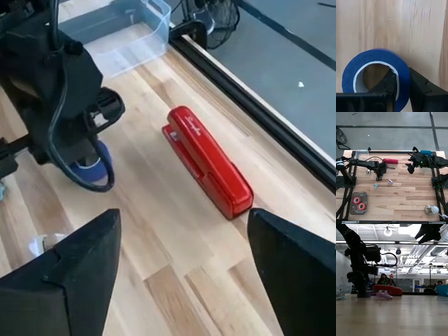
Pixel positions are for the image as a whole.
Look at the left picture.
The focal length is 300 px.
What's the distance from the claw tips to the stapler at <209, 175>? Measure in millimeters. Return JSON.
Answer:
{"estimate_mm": 287}
